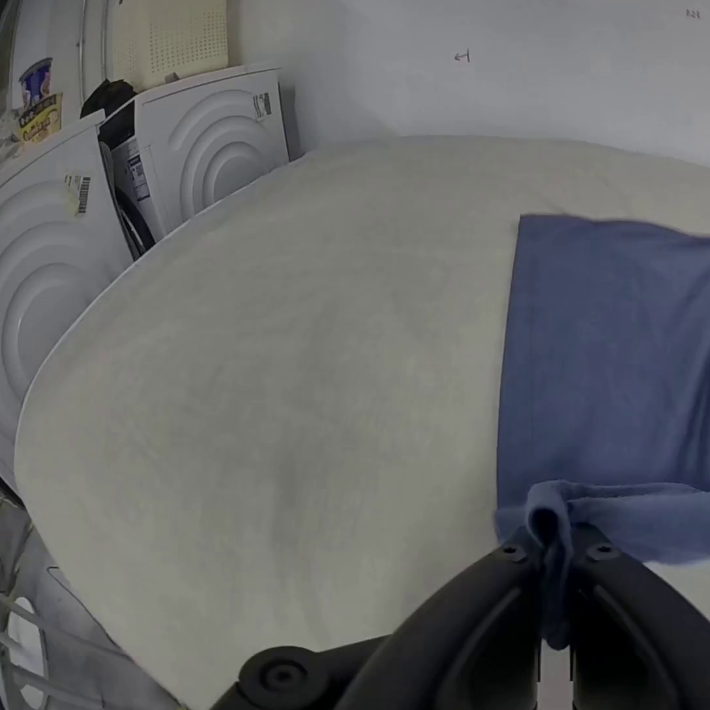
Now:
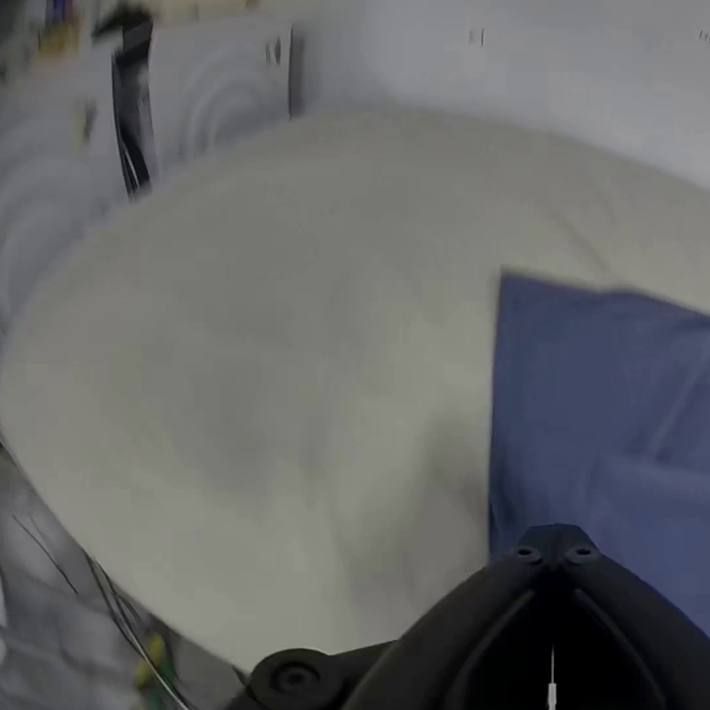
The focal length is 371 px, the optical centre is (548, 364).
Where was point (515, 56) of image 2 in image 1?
[505, 68]
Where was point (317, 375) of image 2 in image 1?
[305, 427]
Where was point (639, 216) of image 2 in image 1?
[663, 204]
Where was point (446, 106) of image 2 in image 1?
[445, 130]
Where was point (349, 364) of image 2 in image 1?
[341, 409]
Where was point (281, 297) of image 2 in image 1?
[270, 341]
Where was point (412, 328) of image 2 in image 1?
[414, 358]
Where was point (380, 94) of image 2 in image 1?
[377, 128]
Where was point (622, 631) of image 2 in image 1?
on the gripper
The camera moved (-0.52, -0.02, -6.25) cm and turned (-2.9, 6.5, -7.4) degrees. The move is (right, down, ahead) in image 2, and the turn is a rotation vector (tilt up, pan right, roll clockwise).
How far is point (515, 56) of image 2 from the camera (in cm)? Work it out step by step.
Match in image 1: (505, 68)
Lens distortion: too large to triangulate
Depth ≈ 85.3 cm
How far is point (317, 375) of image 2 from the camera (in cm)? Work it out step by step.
Match in image 1: (305, 427)
Lens distortion: too large to triangulate
Depth ≈ 24.9 cm
